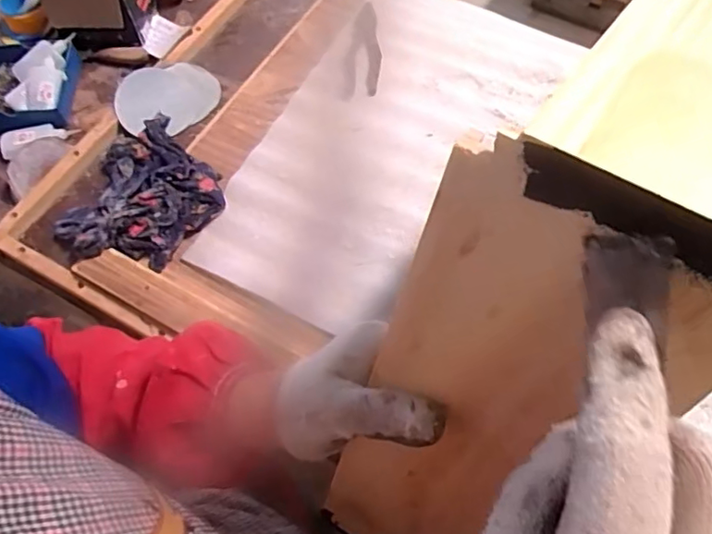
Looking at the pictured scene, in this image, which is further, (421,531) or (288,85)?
(288,85)

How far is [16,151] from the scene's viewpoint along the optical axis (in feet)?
2.606

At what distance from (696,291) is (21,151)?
849mm

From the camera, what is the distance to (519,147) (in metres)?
0.182

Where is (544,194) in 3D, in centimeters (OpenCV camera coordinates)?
(6.2, -2.4, 18.7)

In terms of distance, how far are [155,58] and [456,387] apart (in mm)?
815

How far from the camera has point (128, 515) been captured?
303mm

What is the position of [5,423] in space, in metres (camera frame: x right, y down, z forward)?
(-0.175, 0.078, 0.282)

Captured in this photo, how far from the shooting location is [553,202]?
0.186 meters

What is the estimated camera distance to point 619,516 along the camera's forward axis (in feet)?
0.458

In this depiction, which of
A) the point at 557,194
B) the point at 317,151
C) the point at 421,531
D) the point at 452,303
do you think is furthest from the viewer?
the point at 317,151

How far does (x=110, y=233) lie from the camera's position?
70.4cm

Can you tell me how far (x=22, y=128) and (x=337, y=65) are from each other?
47.1 cm

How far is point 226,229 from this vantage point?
0.741 m

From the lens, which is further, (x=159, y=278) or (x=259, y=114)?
(x=259, y=114)

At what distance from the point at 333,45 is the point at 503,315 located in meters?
0.762

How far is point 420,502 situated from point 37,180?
0.690m

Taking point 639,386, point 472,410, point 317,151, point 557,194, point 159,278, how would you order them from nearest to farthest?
point 639,386 < point 557,194 < point 472,410 < point 159,278 < point 317,151

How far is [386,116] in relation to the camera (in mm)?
827

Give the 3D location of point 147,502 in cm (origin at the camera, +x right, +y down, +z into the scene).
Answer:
(-11.9, 13.4, 32.2)

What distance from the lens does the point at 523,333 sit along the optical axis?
225 millimetres

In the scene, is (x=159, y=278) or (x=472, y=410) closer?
(x=472, y=410)

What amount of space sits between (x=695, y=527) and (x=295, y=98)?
78.4 centimetres
